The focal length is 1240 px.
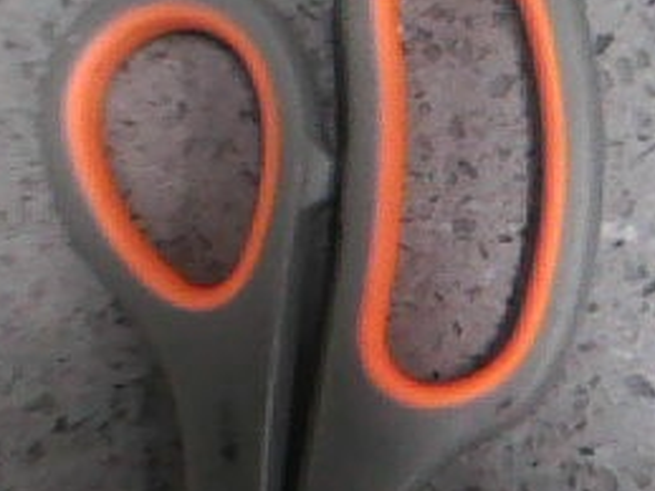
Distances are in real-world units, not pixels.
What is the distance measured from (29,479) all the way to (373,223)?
0.065m

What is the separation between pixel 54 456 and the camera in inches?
7.26

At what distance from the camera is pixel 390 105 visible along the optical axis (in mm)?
174

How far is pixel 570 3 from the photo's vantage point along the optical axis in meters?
0.170

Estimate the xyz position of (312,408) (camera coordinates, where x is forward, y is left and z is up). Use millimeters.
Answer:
(171, 2, -22)

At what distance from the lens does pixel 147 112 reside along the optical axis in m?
0.187

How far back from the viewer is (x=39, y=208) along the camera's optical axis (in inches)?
7.39

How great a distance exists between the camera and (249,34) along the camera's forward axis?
175mm

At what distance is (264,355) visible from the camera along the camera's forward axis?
0.170 metres

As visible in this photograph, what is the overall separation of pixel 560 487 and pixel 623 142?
48 mm

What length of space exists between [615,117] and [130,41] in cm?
6.9

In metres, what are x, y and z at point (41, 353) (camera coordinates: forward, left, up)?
(0.186, 0.043, -0.016)

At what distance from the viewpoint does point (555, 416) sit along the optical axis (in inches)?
6.92

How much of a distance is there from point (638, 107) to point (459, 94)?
2.4cm

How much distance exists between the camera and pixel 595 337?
0.176 meters

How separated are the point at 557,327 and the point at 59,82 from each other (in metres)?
0.078

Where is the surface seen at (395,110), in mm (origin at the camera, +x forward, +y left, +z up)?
(174, -9, 19)
